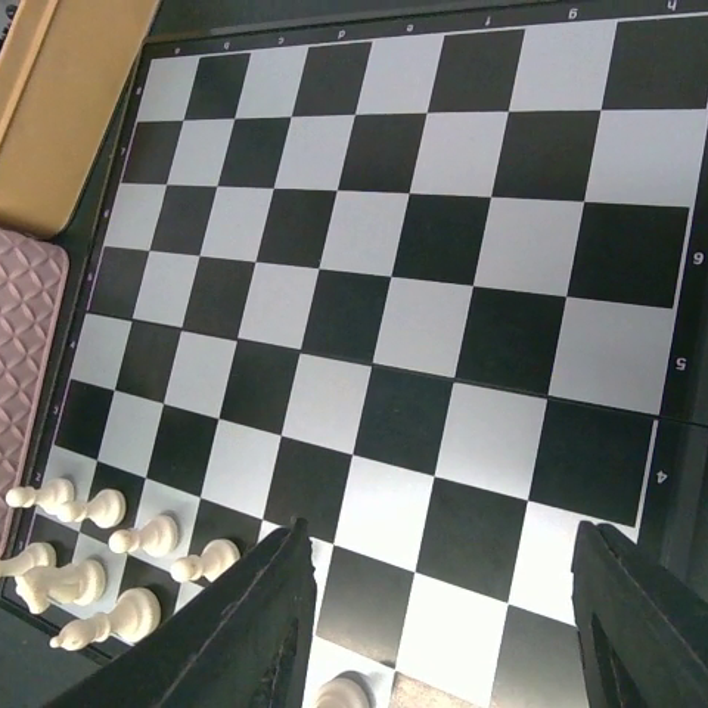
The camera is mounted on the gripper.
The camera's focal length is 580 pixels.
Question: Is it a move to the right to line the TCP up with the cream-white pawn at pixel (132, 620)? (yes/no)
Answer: no

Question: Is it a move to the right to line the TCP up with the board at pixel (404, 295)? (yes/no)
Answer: no

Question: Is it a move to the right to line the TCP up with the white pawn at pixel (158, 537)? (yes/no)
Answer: no

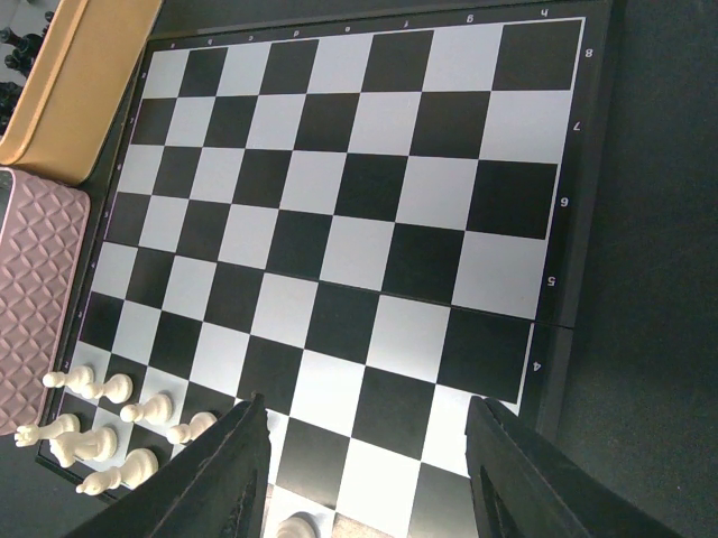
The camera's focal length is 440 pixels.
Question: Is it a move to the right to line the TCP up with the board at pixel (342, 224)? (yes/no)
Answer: no

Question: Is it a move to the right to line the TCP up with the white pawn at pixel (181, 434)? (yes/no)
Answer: no

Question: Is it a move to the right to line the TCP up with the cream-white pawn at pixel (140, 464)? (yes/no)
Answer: no

